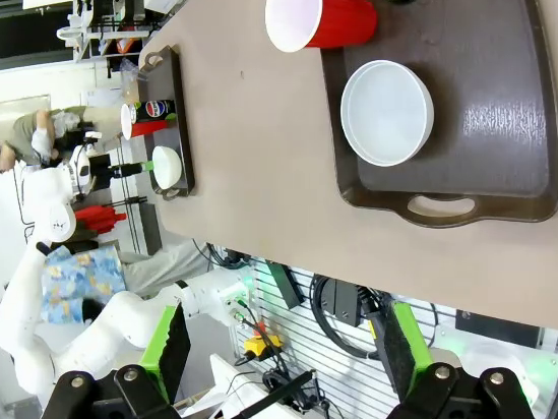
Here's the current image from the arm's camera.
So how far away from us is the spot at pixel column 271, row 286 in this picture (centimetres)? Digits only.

98.9

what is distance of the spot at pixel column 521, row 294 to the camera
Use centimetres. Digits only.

33.3

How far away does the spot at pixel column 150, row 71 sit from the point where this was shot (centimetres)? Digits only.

98.3

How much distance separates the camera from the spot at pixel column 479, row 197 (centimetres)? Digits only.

35.5

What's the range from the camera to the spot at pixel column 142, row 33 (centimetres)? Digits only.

258.1

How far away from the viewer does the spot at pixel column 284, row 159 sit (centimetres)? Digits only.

60.9

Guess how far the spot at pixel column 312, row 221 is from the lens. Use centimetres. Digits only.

58.8

